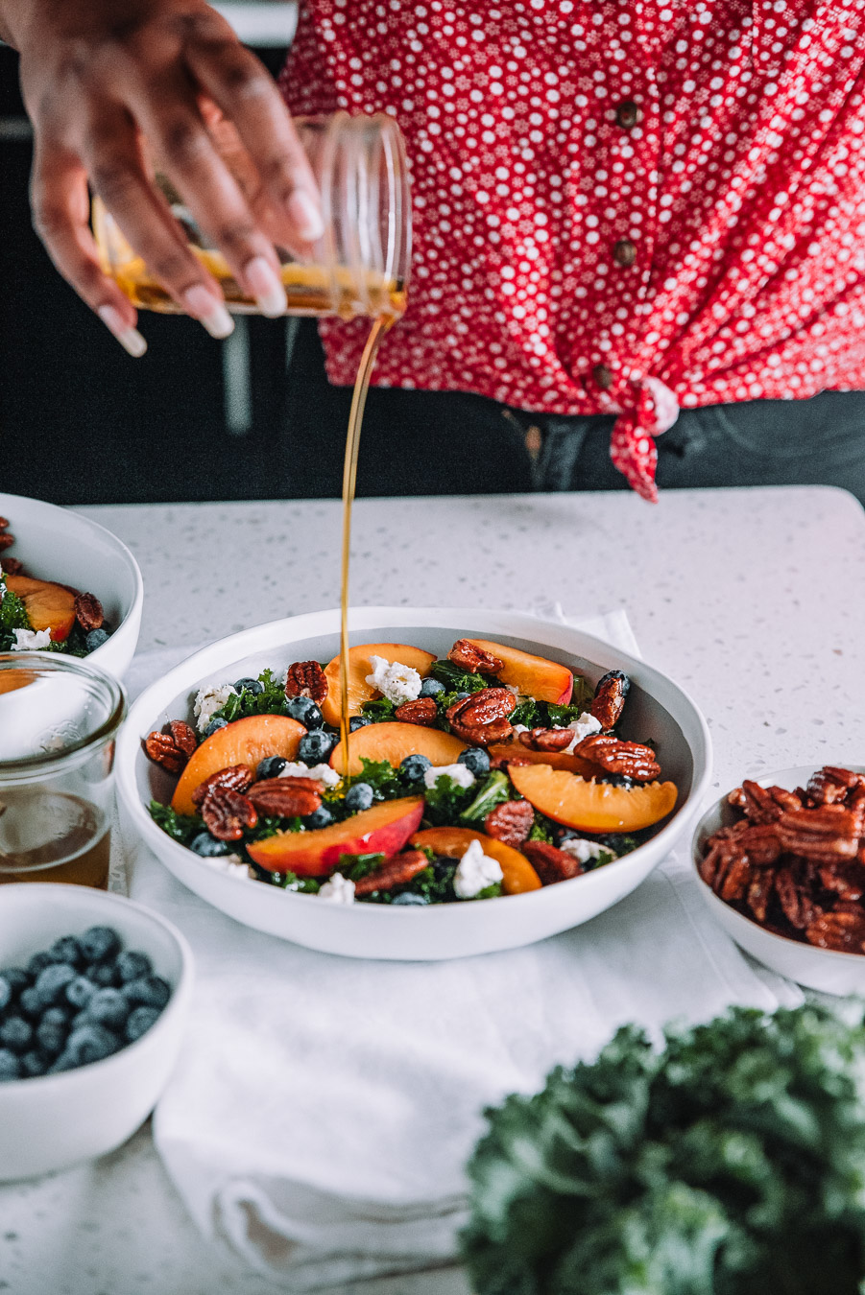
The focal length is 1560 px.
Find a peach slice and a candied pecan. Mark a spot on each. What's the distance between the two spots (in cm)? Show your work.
Peach slice: pixel (341, 839), depth ≈ 60.1 cm
Candied pecan: pixel (619, 757), depth ≈ 65.0 cm
Difference in the image plane ≈ 11.6 cm
Depth difference = 65.0 - 60.1 = 4.9 cm
Straight-line distance = sqrt(difference in the image plane^2 + depth difference^2) = sqrt(11.6^2 + 4.9^2) = 12.6 cm
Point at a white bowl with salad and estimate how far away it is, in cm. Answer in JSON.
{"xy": [421, 784], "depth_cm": 65.4}
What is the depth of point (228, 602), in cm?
85.6
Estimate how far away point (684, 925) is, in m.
0.607
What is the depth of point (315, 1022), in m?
0.570
